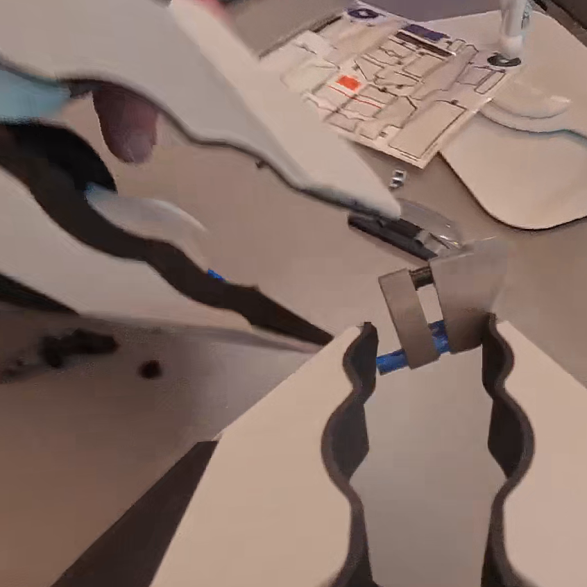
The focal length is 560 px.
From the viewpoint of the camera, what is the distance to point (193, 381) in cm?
26.4

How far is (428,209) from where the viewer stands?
316 millimetres

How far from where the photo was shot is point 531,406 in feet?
0.299

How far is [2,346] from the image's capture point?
28.7cm

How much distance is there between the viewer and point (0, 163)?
0.155 metres

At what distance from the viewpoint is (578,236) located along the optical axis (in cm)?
30.3

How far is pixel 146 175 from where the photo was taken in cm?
36.0

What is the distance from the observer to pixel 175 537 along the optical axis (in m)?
0.077
